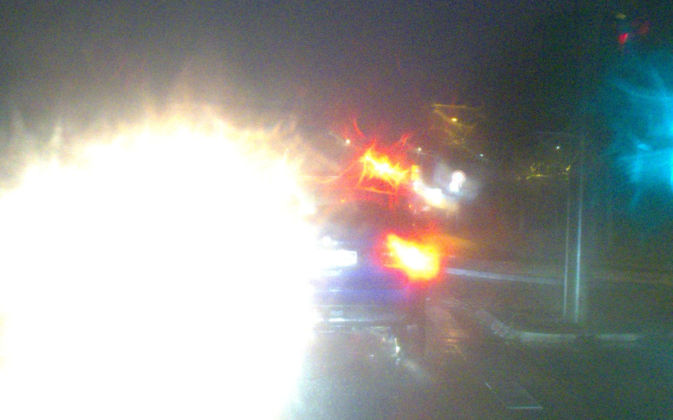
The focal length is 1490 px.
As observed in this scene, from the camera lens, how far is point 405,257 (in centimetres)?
1237

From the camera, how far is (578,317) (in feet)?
55.1

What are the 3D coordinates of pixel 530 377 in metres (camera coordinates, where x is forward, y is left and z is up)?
(12.30, -1.60, -1.38)

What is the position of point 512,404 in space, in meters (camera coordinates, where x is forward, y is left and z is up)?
(10.73, -1.27, -1.39)

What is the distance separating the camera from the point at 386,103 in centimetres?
1240

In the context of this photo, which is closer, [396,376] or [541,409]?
[541,409]

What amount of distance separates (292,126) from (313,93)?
33 centimetres

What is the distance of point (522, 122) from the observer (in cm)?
6540

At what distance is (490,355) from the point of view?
12075 millimetres

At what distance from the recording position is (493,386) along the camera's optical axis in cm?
1172

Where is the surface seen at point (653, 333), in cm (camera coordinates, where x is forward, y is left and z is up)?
(1570, -335, -130)

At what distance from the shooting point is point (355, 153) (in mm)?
12397

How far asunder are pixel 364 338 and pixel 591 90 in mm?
5551

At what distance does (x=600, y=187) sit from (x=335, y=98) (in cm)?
530

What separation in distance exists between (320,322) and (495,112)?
53.7m

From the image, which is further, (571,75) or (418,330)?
(571,75)

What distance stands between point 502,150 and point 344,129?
5367cm

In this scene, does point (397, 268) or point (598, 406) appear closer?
point (598, 406)

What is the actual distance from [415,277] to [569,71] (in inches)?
207

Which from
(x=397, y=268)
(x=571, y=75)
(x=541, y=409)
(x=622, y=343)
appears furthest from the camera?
(x=571, y=75)

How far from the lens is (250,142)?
12.4m

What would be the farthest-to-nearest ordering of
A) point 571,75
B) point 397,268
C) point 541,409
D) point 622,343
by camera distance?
point 571,75, point 622,343, point 397,268, point 541,409

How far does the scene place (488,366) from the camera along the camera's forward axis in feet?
42.0
